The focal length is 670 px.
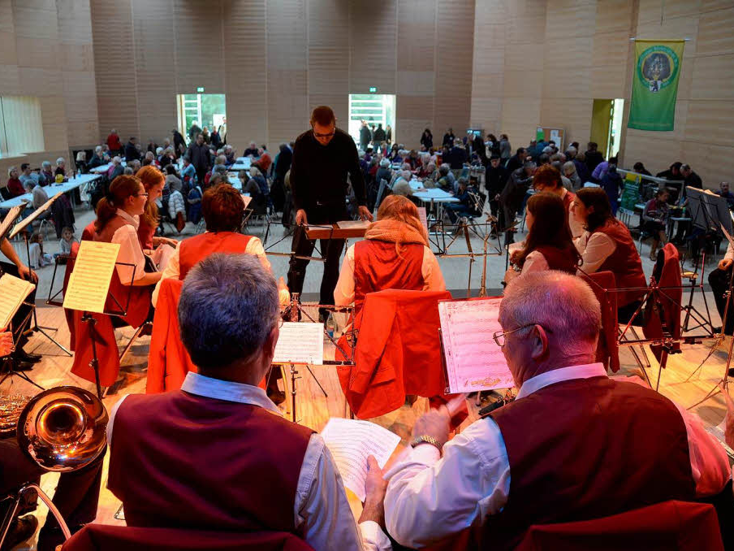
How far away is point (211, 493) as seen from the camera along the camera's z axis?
1.40 meters

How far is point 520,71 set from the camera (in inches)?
773

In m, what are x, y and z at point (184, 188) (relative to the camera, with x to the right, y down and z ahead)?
(-2.91, -1.38, 10.58)

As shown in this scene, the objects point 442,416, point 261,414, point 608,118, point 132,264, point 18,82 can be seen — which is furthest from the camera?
point 608,118

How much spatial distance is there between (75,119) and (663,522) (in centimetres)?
1852

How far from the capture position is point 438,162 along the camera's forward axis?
16.2 m

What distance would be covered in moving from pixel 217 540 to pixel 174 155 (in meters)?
15.1

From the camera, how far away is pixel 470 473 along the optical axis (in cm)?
154

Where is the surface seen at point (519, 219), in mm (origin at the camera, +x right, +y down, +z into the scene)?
(2500, -927, 11009)

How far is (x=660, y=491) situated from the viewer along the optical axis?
62.1 inches

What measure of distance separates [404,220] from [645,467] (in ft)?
8.47

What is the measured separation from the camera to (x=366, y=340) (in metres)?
3.42

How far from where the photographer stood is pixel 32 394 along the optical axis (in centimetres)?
443

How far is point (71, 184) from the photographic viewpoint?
10812mm

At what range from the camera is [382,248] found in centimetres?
390

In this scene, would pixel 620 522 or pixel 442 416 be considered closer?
pixel 620 522

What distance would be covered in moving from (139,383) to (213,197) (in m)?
1.77

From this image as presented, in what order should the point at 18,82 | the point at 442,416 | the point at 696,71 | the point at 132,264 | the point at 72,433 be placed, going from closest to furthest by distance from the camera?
the point at 442,416 < the point at 72,433 < the point at 132,264 < the point at 696,71 < the point at 18,82

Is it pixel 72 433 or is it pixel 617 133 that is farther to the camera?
pixel 617 133

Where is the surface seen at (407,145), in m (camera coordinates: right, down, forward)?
(1.25, -4.04, 20.73)

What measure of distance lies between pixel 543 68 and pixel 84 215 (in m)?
13.1

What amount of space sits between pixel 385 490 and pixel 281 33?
1878cm
